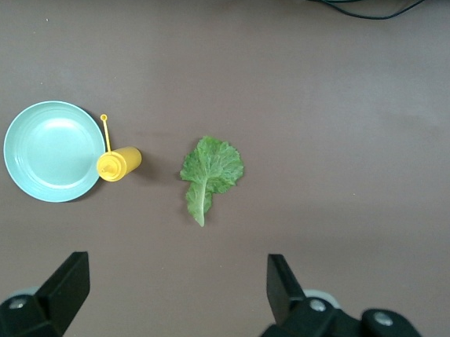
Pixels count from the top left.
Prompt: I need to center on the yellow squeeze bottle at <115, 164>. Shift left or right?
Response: left

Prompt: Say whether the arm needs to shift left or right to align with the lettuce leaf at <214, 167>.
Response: right

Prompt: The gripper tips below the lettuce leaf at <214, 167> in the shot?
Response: yes

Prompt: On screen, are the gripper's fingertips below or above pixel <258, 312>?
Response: above

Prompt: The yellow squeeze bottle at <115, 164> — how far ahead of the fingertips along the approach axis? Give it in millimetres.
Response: 304

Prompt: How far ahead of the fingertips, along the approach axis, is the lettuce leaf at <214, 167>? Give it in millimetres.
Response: 437

